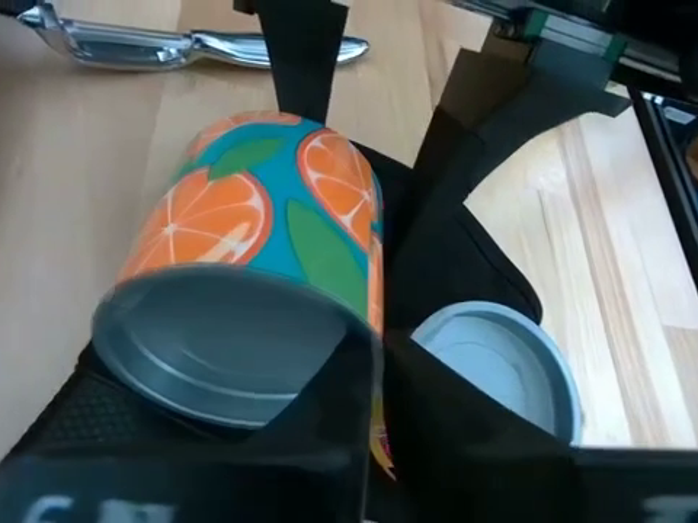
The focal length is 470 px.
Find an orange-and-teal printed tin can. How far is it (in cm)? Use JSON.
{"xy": [197, 288], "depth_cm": 11.5}
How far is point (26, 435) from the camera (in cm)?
13.3
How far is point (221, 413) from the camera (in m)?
0.130
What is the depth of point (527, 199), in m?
0.269
